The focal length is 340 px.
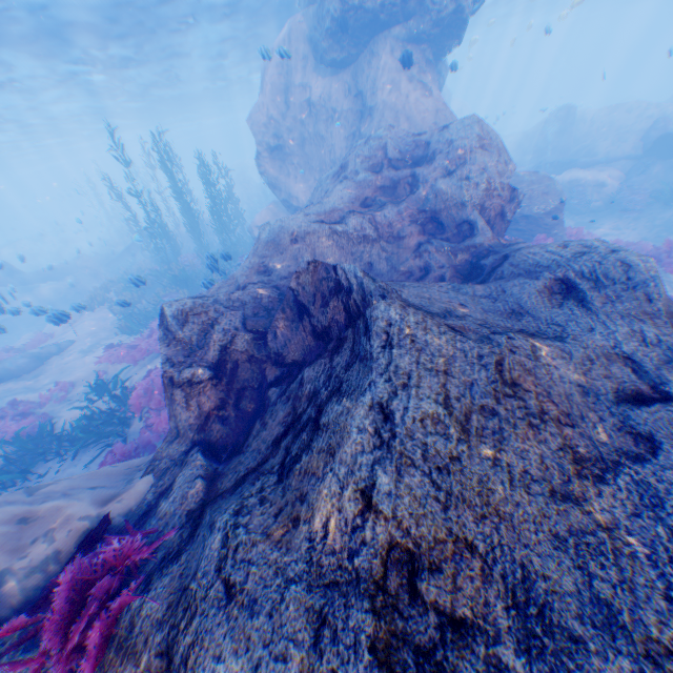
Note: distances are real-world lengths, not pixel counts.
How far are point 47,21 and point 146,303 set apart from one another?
12.8m

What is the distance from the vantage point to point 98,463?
900 cm

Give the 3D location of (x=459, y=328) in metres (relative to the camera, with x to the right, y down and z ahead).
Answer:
(1.48, -0.10, 4.07)

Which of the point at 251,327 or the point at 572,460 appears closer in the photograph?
the point at 572,460

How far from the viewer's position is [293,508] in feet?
9.58

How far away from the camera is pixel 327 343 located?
5.17 meters

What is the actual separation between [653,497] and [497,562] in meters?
1.39

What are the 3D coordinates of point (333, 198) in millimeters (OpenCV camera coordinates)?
(-72, -3811, 9273)

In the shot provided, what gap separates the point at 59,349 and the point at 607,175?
3084 centimetres

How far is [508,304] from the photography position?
505cm

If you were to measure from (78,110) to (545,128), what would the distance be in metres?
39.9

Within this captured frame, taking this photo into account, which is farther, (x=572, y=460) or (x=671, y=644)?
(x=572, y=460)

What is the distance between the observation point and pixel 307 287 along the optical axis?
553cm

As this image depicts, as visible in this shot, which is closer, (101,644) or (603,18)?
(101,644)

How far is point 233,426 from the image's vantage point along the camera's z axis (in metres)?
5.36

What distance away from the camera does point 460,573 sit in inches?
91.4

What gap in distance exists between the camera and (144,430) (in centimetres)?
905

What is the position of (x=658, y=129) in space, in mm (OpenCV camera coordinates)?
(18363, -11773, 19172)

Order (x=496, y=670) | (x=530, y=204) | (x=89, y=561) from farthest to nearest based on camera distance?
(x=530, y=204), (x=89, y=561), (x=496, y=670)

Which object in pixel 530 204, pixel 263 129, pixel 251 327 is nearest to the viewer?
pixel 251 327

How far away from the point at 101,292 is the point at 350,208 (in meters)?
17.9

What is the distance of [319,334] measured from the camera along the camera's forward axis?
17.5 ft

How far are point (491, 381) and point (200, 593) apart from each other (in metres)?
3.11
